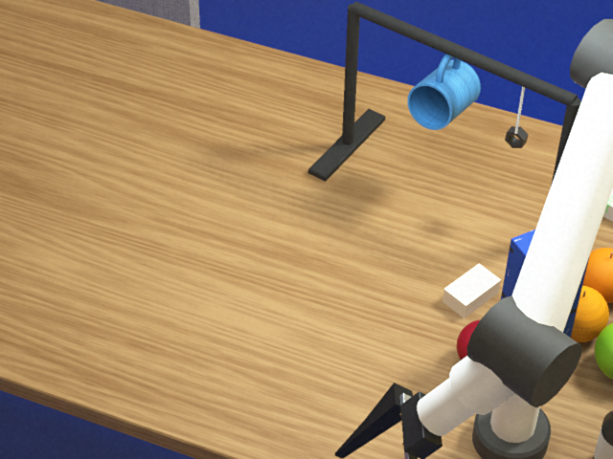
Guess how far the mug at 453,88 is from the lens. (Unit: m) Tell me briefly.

Looks like 1.88 m.

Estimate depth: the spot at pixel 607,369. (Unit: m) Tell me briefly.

Maybe 1.78 m.

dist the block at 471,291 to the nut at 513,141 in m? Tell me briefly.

I'd say 0.21 m.

